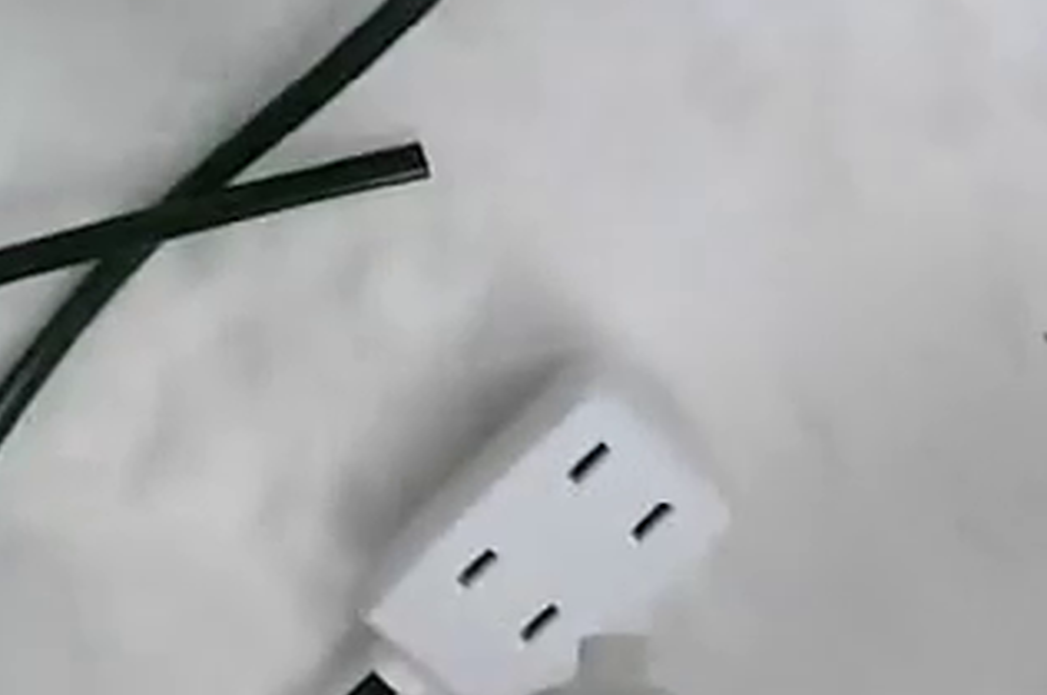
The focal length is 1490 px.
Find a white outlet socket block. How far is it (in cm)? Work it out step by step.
Pixel: (554, 544)
Edge pixels: (421, 680), (667, 435)
Size in pixels = sqrt((667 - 421)^2 + (680 - 435)^2) = 347 px
Actual size ≈ 5.0 cm
Distance from the camera = focal length * actual size / size in pixels = 1490 * 5.0 / 347 = 21.5 cm
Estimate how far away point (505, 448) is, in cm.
21.4
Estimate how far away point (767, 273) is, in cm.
21.9
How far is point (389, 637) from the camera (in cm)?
21.3
